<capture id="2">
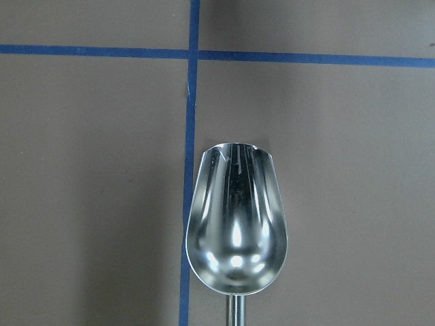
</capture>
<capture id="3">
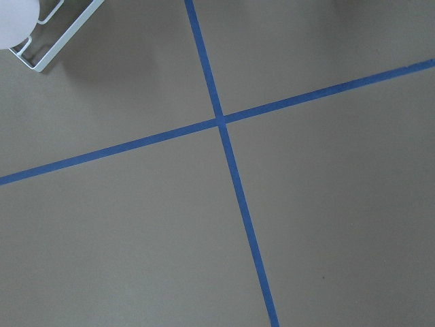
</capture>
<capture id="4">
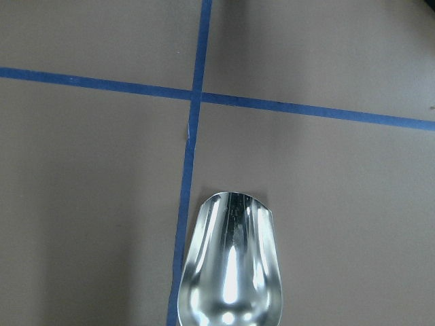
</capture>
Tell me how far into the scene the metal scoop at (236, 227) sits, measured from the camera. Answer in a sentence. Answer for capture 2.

The z-distance from the camera to the metal scoop at (236, 227) is 319 millimeters.

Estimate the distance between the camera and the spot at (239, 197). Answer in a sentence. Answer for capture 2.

The z-distance from the camera to the spot at (239, 197) is 324 millimeters.

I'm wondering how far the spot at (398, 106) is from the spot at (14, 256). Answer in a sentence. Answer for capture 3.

The distance of the spot at (14, 256) from the spot at (398, 106) is about 522 millimeters.

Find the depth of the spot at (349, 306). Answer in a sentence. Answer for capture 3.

The spot at (349, 306) appears at a camera distance of 393 millimeters.

